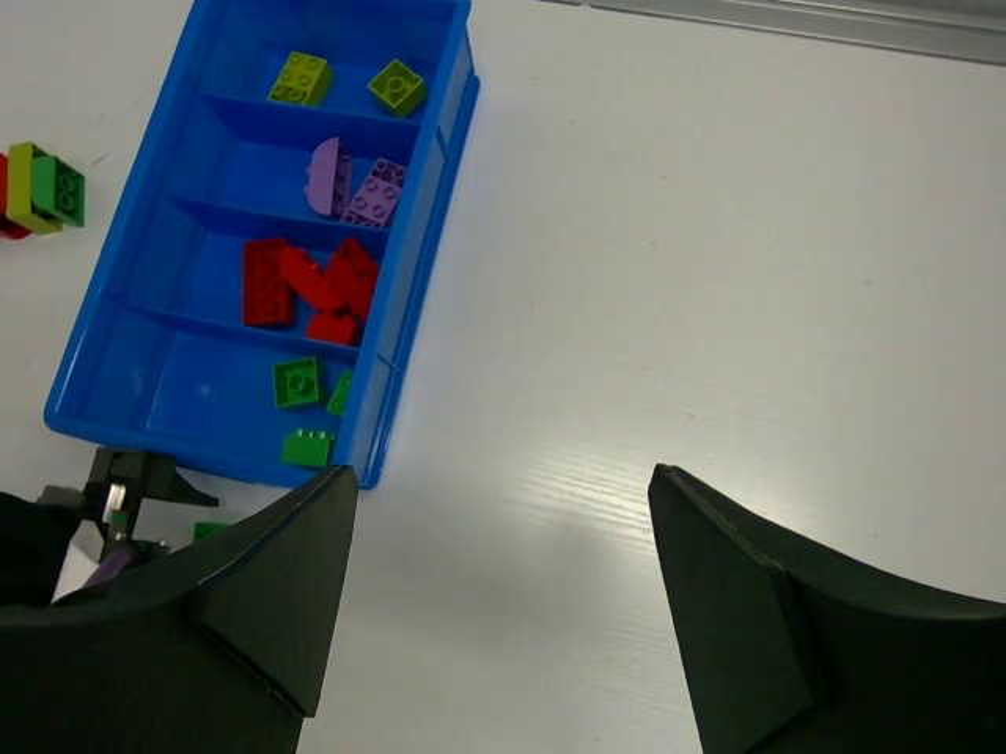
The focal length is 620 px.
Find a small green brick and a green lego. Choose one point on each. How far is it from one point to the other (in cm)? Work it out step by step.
Small green brick: pixel (305, 448), depth ≈ 41.1 cm
Green lego: pixel (400, 87), depth ≈ 48.1 cm
Gap in the image plane ≈ 28.0 cm
Depth gap = 48.1 - 41.1 = 7.0 cm
Distance = sqrt(gap in the image plane^2 + depth gap^2) = sqrt(28.0^2 + 7.0^2) = 28.9 cm
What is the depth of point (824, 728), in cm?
7.0
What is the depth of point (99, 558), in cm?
29.1
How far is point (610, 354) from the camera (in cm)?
44.1
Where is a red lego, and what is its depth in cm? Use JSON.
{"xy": [271, 307], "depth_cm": 44.3}
